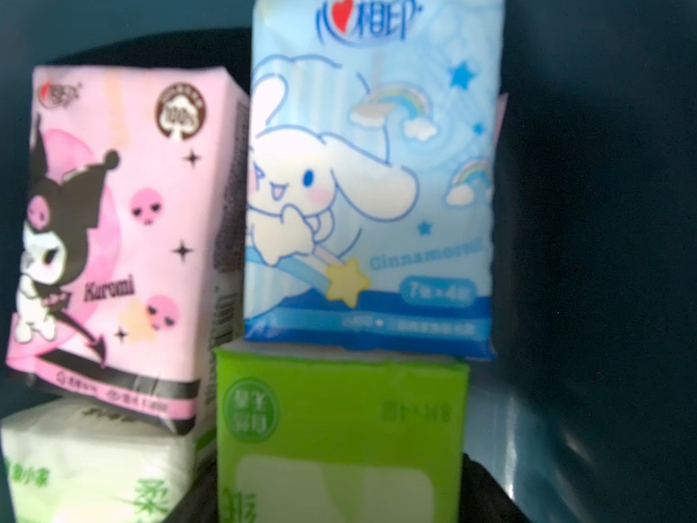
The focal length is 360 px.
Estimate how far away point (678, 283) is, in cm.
7.1
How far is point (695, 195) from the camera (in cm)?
6.7
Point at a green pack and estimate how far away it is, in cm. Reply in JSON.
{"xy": [340, 430], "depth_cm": 7.1}
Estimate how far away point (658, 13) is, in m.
0.065
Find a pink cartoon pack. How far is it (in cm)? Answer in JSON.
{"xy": [131, 261], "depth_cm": 7.8}
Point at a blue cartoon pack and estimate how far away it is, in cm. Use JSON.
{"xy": [379, 46], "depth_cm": 7.2}
